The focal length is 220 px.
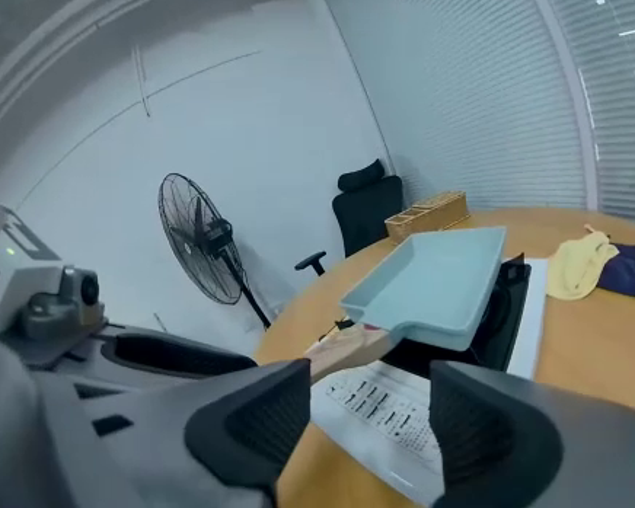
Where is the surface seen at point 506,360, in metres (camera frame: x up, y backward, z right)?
(-0.099, -0.138, 0.160)

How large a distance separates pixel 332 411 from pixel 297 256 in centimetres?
134.0

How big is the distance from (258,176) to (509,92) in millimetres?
1337

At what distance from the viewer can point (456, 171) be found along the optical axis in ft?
2.512

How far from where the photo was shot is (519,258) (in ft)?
0.698

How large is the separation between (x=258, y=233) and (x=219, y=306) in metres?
0.588

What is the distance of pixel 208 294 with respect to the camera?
4.777 ft

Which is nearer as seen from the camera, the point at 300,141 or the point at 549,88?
the point at 549,88

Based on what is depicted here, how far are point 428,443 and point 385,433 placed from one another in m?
0.039

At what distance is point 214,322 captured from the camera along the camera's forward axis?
156.5 cm

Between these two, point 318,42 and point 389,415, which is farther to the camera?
point 318,42

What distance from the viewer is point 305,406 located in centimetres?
9.0

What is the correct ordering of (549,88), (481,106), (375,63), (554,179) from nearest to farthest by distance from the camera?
(549,88)
(554,179)
(481,106)
(375,63)

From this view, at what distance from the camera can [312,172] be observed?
54.28 inches

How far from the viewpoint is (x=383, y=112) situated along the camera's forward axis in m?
1.056

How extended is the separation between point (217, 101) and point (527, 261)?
168.7cm

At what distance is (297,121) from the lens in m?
1.284

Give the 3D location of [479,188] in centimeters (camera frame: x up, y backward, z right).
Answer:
(26.1, -68.5, 62.4)

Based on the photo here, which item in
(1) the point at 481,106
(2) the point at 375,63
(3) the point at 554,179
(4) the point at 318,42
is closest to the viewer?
(3) the point at 554,179

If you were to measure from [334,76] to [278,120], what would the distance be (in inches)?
18.20

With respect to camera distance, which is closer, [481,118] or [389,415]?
[389,415]

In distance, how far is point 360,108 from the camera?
1.193m

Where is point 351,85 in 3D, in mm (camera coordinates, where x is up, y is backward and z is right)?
(1051, -1155, 162)
